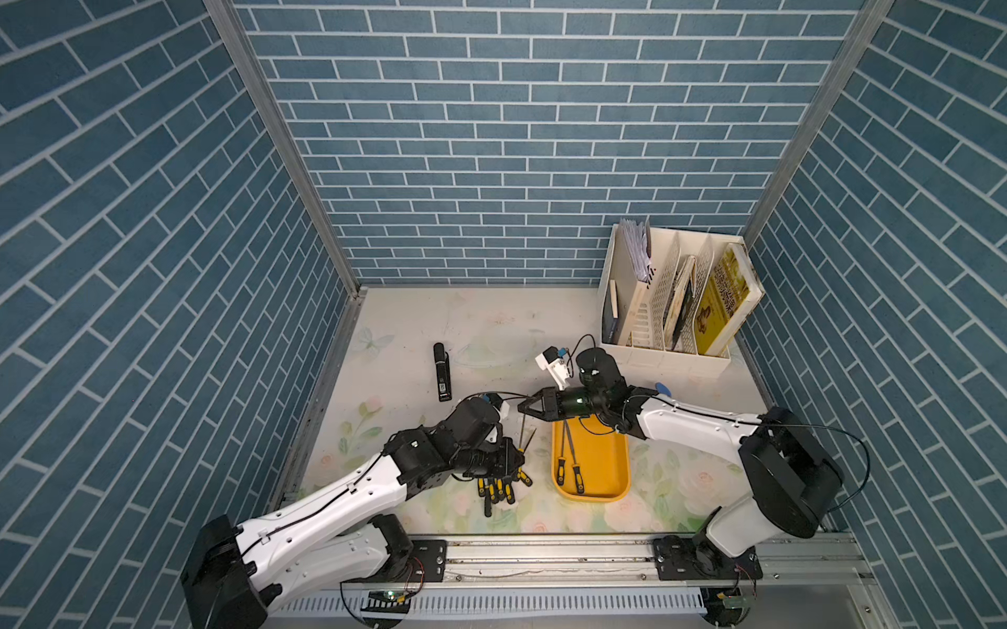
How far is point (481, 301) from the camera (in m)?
1.233
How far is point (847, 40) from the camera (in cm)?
75.8
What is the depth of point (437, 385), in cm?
96.8
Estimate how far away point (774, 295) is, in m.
1.017
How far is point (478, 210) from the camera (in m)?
1.061
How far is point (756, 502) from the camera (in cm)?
48.5
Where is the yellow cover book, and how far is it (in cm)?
(735, 293), 90.1 cm
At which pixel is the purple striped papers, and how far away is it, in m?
(636, 234), 0.936 m
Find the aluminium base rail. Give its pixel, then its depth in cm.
(779, 579), 73.4 cm
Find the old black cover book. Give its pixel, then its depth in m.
(676, 321), 1.039 m
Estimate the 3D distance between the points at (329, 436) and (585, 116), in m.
0.953
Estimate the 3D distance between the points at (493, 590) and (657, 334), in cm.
74.0
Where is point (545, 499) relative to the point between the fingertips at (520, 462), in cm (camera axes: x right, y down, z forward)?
5.2, 11.0, 8.1
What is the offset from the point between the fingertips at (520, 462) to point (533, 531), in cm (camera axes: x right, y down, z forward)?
2.5, 15.6, 4.1
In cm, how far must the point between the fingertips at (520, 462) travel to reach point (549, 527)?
17.2
